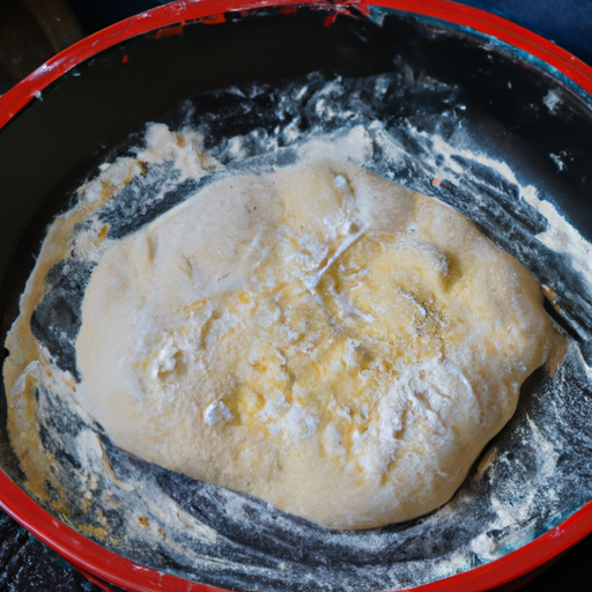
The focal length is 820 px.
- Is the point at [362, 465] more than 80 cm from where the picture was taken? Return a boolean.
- false
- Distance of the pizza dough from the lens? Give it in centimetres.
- 41.9 cm
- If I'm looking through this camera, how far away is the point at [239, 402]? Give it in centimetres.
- 41.5 cm
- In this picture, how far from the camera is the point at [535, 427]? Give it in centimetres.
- 42.5 cm
